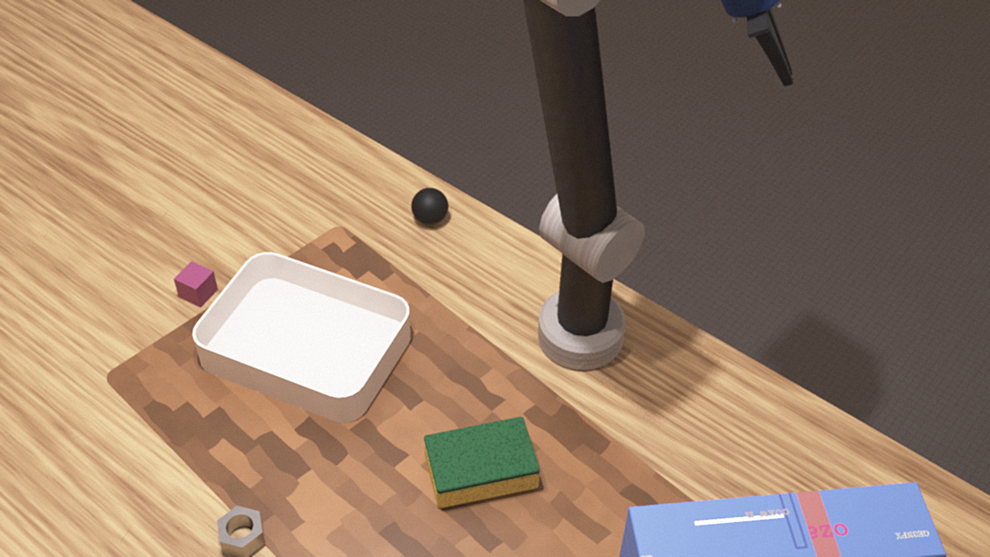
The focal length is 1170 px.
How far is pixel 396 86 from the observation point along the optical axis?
2.638m

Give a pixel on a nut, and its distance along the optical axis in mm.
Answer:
(238, 521), 1066 mm

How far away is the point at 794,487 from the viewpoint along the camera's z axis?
111.2 cm

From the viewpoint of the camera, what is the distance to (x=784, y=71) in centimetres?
120.9

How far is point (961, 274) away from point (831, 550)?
5.534ft

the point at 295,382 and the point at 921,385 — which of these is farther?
the point at 921,385

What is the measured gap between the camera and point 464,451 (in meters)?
1.095

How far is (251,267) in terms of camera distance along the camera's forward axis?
4.098 feet

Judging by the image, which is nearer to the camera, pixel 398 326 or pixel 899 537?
pixel 899 537

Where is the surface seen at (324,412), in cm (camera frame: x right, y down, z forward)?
(-16.8, 13.2, 115.0)

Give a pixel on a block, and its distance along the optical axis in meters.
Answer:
(196, 284), 1.235 meters

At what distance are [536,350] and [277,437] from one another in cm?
28.0

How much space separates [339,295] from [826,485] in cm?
53.3

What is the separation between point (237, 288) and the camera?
4.050ft

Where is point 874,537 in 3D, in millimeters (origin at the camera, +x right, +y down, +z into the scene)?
(246, 168, 755)

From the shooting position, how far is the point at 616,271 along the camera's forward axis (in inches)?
43.86

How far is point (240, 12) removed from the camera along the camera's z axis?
2819 millimetres

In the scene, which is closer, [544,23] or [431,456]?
[544,23]

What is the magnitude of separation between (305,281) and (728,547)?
0.645 m
